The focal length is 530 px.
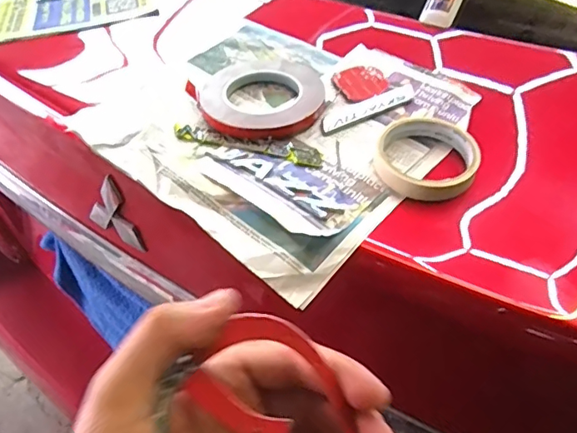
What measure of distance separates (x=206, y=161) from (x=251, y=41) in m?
0.22

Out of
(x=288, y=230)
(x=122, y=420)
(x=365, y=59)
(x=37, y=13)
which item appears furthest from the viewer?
(x=37, y=13)

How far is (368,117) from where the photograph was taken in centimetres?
53.4

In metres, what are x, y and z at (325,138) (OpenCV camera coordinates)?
(0.036, -0.075, 0.517)

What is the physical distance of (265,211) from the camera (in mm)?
445

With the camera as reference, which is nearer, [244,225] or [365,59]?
[244,225]

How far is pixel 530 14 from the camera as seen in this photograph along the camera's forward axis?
2.081 ft

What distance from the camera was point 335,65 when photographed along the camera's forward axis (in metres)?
0.59

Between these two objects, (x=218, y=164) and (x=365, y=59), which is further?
(x=365, y=59)

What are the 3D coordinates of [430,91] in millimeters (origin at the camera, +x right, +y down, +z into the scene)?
(146, -129, 555)

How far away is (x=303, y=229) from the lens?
42.9 centimetres

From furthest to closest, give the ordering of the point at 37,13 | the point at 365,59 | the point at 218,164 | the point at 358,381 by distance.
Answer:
the point at 37,13 → the point at 365,59 → the point at 218,164 → the point at 358,381

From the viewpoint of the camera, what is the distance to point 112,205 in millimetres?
576

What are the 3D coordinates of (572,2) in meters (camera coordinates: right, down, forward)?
(0.322, -0.244, 0.620)

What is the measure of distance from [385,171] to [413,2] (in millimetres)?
329

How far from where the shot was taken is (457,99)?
1.794 feet

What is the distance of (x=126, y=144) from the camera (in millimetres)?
504

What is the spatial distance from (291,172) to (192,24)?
38.1 centimetres

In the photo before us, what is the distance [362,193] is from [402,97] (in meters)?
0.14

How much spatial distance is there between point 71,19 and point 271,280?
0.52m

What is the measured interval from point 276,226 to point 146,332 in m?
0.23

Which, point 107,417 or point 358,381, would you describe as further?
point 358,381

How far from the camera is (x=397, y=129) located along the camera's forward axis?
501 mm
